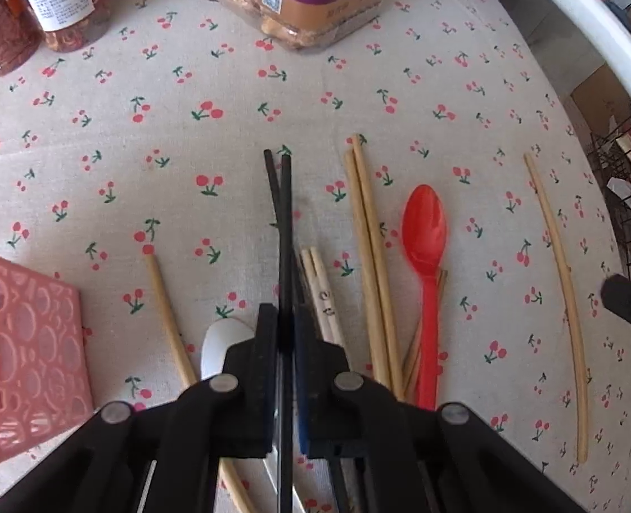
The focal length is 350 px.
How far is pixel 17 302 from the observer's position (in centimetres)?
8.7

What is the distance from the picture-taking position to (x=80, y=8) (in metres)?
0.135

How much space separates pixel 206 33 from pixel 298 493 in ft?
0.896

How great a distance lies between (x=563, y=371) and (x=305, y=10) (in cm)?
27.9

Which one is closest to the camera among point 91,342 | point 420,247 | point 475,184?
point 91,342

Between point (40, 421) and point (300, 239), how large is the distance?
5.63 inches

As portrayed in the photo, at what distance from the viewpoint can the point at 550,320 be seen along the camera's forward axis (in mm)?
189

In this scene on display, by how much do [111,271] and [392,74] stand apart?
0.677 ft

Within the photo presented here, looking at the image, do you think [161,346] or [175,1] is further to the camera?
[175,1]

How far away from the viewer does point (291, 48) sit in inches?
7.55

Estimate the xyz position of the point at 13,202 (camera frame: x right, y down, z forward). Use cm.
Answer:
(-17.1, -2.7, 13.9)

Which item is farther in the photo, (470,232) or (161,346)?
(470,232)

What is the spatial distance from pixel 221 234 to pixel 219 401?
10.4cm

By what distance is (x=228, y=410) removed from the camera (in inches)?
2.88

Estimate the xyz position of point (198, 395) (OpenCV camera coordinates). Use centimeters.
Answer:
(-2.7, 3.3, 7.3)

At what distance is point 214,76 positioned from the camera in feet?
0.583

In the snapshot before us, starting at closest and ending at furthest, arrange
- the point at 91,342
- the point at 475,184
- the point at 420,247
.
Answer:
the point at 91,342, the point at 420,247, the point at 475,184

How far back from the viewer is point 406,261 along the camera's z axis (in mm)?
178

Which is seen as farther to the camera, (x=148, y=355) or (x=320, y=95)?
(x=320, y=95)

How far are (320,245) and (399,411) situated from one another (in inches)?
4.35

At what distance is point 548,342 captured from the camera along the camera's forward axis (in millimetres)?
186

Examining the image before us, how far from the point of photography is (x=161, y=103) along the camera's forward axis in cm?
16.8

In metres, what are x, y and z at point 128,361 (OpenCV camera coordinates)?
(-0.087, 0.052, 0.142)
